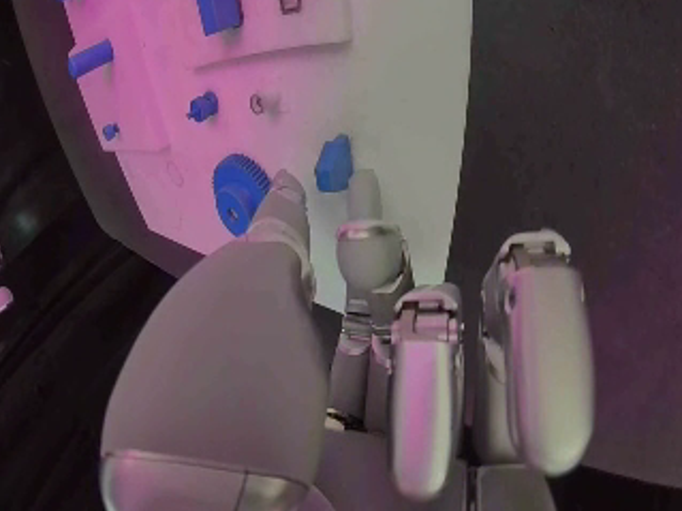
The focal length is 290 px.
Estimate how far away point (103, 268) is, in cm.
96.9
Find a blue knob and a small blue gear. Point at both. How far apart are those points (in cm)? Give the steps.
Blue knob: pixel (202, 107), depth ≈ 16.9 cm
Small blue gear: pixel (242, 184), depth ≈ 18.6 cm
Offset in the image plane ≈ 4.6 cm
Depth offset = 18.6 - 16.9 = 1.7 cm
Distance = √(offset in the image plane² + depth offset²) = √(4.6² + 1.7²) = 4.9 cm
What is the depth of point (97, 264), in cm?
99.3
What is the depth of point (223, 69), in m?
0.159
